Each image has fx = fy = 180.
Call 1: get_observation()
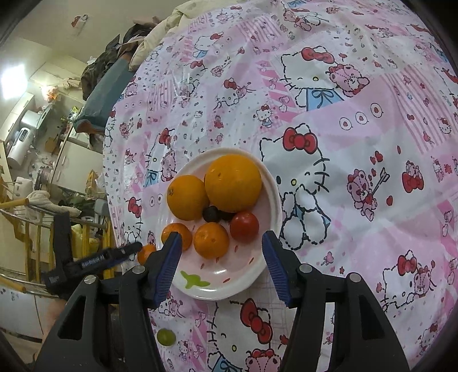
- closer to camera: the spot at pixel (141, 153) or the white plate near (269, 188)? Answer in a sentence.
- The white plate near (269, 188) is closer.
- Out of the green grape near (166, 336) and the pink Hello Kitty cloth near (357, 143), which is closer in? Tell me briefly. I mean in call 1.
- Closer: the pink Hello Kitty cloth
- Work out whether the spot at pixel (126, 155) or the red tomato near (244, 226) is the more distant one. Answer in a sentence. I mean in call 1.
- The spot at pixel (126, 155) sits farther back.
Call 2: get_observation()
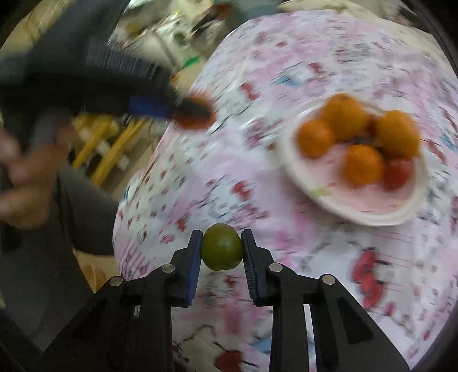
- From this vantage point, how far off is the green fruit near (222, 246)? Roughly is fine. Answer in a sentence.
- That's 106 mm.
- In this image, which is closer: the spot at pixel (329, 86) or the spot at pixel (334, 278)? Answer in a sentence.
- Pretty sure it's the spot at pixel (334, 278).
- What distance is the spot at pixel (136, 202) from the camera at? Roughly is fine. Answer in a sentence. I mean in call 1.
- It's roughly 341 mm from the lens.
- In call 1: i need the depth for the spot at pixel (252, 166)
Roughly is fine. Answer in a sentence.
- It's about 181 mm away.
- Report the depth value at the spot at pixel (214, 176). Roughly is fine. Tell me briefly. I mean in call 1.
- Somewhere near 182 mm.
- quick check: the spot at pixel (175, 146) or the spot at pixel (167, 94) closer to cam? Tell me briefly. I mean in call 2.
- Closer: the spot at pixel (167, 94)
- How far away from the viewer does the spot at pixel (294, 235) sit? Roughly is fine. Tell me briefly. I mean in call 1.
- Estimated at 163 mm.
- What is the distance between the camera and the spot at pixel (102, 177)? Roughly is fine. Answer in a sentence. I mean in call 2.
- I'd estimate 1164 mm.
